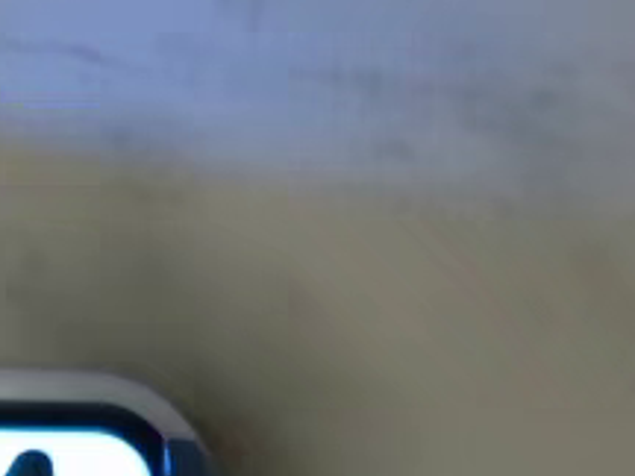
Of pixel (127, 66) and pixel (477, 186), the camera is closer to pixel (127, 66).
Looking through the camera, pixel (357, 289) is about 243 mm away.
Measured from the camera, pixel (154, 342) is 249 mm away.
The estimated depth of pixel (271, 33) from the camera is 193 mm.
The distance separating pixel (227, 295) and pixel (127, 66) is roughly 70 mm.
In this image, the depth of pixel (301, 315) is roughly 248 mm.
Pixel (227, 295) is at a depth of 240 mm.
